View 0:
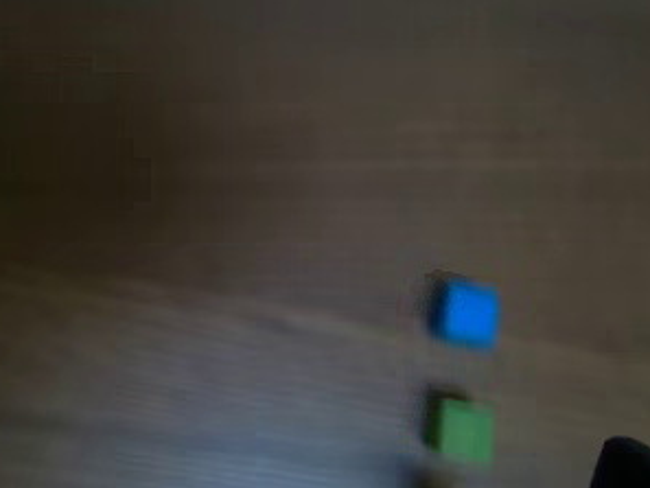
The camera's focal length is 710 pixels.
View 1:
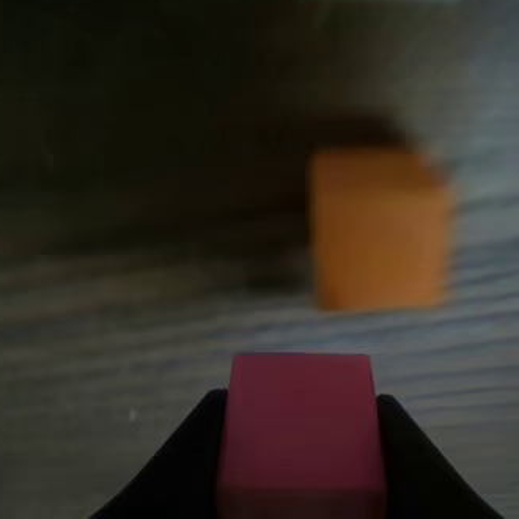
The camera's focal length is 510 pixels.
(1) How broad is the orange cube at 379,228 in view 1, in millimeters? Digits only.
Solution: 27
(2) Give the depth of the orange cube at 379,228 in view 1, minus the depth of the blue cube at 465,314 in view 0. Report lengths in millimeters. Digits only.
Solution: -288
